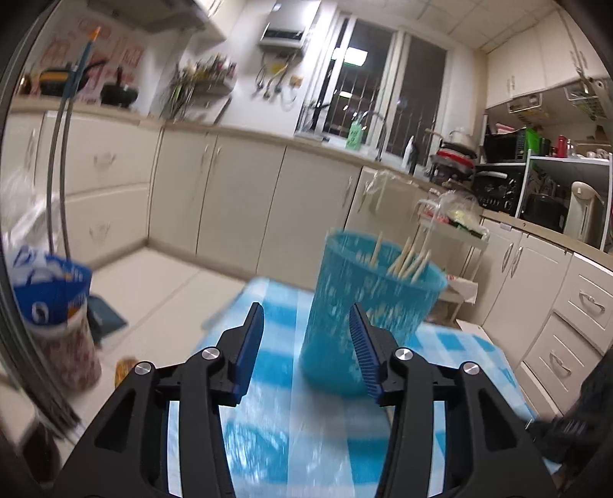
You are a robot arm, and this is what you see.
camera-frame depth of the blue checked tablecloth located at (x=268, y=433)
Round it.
Approximately 17 cm.
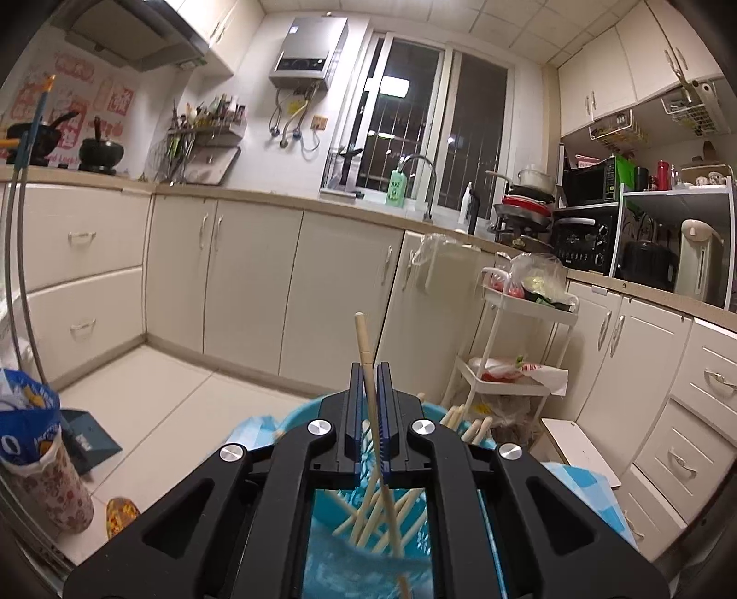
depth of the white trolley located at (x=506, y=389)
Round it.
Approximately 90 cm.
